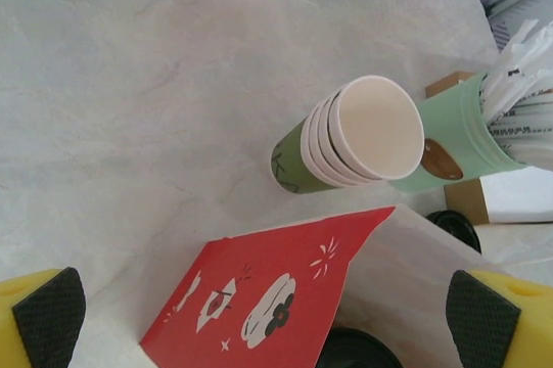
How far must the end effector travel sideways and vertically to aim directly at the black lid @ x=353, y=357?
right 66mm; down 198mm
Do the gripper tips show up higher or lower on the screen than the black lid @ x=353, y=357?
higher
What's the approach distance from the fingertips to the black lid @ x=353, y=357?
123mm
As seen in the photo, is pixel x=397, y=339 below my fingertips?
yes
